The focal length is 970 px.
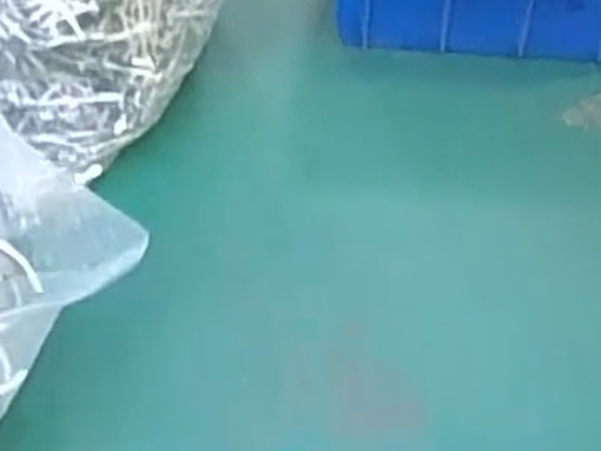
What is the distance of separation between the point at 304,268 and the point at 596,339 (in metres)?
0.142

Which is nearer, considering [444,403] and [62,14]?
[444,403]

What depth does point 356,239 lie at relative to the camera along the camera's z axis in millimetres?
484

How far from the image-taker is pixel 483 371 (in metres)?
0.433

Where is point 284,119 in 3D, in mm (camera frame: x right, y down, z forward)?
(-9, -59, 543)

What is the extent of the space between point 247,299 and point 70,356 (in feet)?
0.286

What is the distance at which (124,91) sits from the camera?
49.8 centimetres

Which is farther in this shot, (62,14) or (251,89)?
(251,89)

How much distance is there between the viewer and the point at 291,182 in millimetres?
512

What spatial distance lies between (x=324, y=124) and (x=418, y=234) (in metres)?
0.093

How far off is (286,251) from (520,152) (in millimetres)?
142

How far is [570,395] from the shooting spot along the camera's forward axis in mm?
427

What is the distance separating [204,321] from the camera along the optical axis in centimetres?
45.8

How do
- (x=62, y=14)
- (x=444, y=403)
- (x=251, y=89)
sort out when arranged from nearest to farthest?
(x=444, y=403) → (x=62, y=14) → (x=251, y=89)

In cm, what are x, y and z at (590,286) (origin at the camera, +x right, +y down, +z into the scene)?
(13.9, 3.0, 46.6)

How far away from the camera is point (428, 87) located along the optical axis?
1.854 ft

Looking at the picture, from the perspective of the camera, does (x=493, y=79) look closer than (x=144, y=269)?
No

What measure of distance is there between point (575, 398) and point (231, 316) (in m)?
0.162

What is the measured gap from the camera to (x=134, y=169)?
0.518m

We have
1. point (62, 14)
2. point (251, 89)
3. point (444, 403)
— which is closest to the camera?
point (444, 403)

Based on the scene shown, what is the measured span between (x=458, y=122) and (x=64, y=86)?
0.212 m

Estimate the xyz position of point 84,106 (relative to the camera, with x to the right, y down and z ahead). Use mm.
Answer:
(-109, -60, 493)

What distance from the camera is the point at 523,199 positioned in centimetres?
50.3
